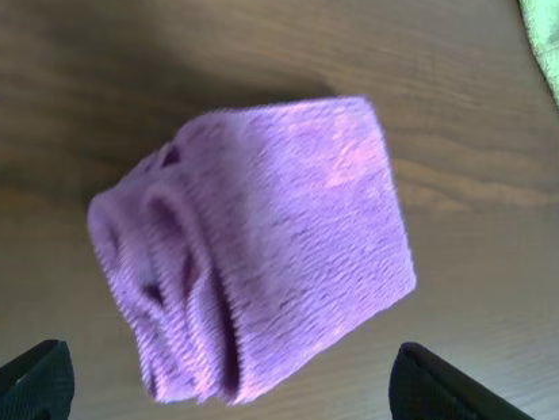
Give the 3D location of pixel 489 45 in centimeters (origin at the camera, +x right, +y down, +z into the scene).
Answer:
(17.0, -13.5, 37.9)

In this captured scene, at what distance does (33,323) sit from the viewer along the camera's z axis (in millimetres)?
158

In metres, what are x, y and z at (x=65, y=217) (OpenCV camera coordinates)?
(-0.087, 0.003, 0.170)

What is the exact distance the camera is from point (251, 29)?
23.7 cm

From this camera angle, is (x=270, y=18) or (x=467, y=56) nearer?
(x=270, y=18)

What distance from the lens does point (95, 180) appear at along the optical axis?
0.179 meters

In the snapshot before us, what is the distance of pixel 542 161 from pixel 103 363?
15.42 inches

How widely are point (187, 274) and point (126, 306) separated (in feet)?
0.109

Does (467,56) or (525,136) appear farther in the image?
(525,136)

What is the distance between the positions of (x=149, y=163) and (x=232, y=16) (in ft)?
0.322

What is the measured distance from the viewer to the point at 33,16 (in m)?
0.170

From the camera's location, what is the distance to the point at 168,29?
0.679ft

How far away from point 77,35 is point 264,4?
0.356 ft

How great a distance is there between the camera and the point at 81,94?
17.9cm

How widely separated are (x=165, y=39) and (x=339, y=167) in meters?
0.102

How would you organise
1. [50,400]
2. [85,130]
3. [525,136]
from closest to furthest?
1. [50,400]
2. [85,130]
3. [525,136]

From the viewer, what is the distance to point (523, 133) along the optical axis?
1.291ft

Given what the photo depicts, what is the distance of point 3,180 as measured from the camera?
158 millimetres

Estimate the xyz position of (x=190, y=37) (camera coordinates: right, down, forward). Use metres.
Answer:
(-0.045, -0.086, 0.214)

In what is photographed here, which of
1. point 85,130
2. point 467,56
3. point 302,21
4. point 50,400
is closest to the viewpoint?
point 50,400

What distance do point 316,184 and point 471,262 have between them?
7.41 inches

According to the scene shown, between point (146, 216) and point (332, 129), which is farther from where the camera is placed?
point (332, 129)

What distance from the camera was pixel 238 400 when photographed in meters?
0.152
